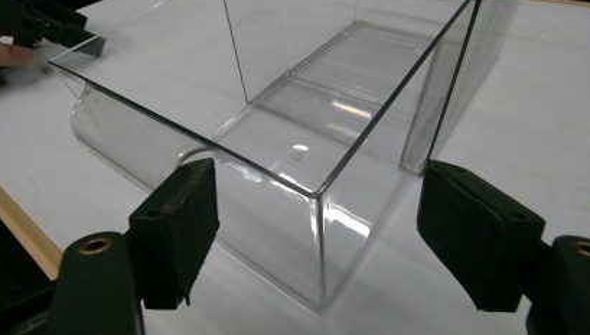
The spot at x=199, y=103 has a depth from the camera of 25.7 centimetres.
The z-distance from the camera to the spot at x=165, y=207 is 6.9 centimetres.
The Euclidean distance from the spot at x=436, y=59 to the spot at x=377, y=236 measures 9.8 centimetres.
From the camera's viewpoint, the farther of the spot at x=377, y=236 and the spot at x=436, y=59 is the spot at x=377, y=236.
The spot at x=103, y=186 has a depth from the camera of 22.3 centimetres.
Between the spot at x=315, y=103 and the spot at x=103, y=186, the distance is 17.4 centimetres.
